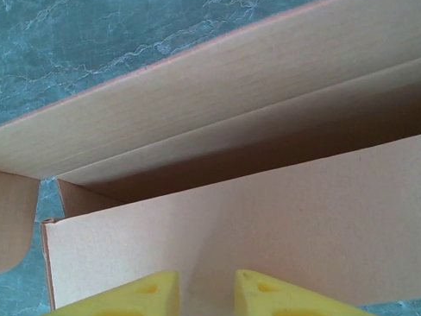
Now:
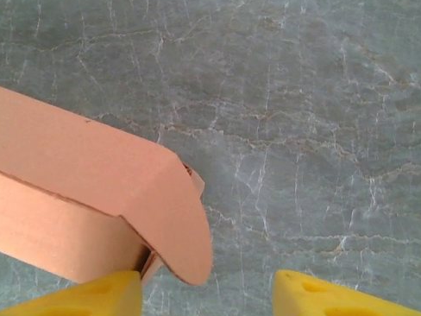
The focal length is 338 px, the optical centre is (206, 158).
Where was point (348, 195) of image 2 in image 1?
out of view
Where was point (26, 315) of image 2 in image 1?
on the gripper
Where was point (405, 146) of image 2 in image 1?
out of view
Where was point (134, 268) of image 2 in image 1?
on the gripper
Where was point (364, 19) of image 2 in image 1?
out of view
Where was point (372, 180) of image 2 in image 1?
out of view
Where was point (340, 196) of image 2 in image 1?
out of view
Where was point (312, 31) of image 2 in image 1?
out of view
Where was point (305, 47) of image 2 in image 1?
out of view
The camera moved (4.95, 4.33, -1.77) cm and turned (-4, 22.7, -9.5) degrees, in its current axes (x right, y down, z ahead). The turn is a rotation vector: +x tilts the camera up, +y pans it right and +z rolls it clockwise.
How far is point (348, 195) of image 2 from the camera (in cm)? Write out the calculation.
Same point in image 1: out of view, so can't triangulate
Estimated depth ≈ 22.6 cm
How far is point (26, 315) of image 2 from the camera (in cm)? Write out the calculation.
Same point in image 1: it moves with the camera, so can't triangulate
Estimated depth ≈ 6.7 cm
